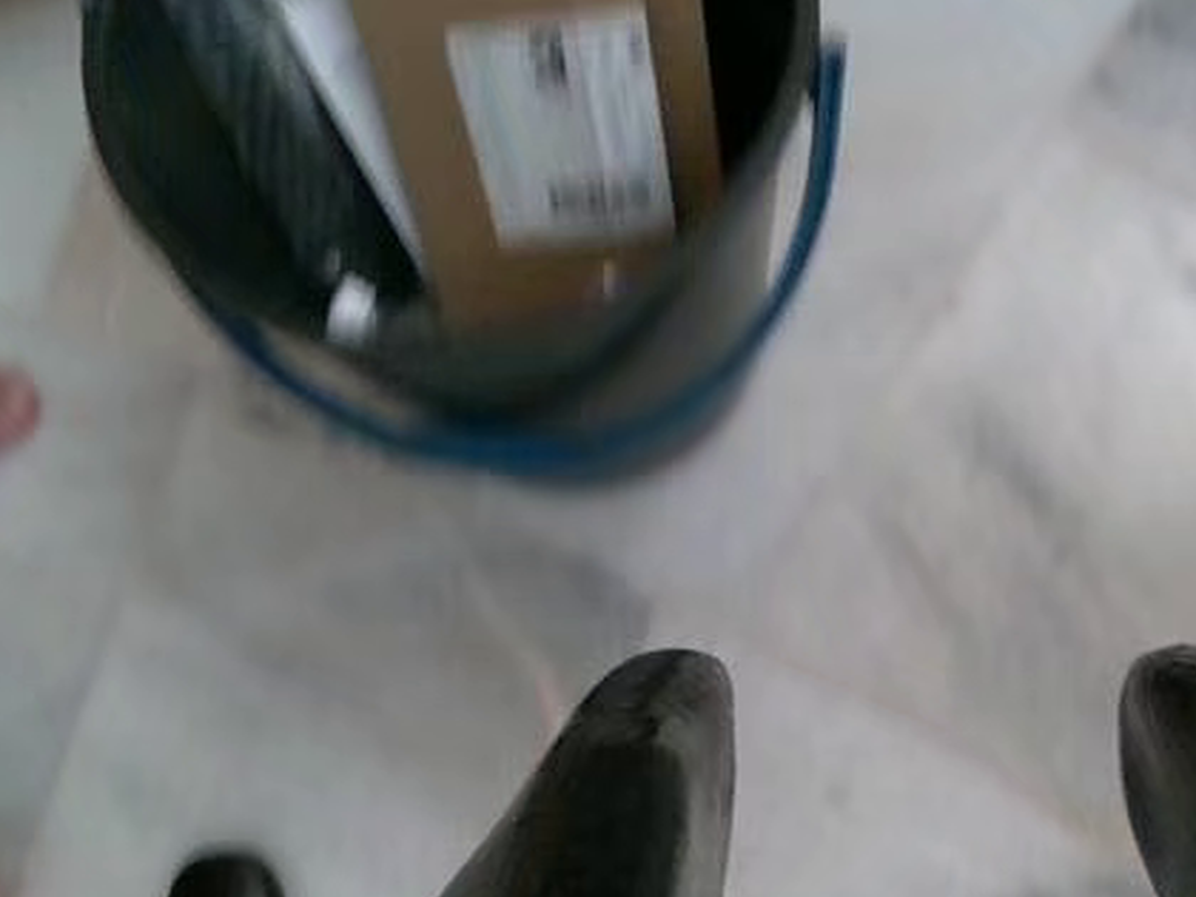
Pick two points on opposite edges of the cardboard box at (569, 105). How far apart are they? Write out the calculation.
Real size ≈ 13.9 cm
Endpoints: (392, 129), (709, 88)
Size in the image = √((709 − 392)² + (129 − 88)²) = 320 px
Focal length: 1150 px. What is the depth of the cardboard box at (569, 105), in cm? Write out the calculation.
Depth = focal length × real size / size in the image = 1150 × 13.9 / 320 = 50.0 cm
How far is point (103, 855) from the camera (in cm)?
66.7
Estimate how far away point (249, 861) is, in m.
0.64
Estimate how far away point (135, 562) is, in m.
0.69
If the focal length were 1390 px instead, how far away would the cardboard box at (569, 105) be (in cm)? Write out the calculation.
Depth = focal length × real size / size in the image = 1390 × 13.9 / 320 = 60.4 cm
